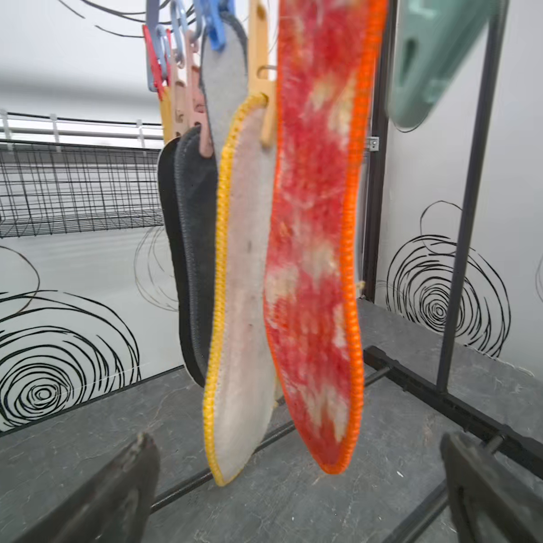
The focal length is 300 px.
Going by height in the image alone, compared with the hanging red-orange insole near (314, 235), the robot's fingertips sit lower.
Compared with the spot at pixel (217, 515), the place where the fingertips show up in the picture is higher.
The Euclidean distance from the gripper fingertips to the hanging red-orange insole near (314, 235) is 8.6 cm.
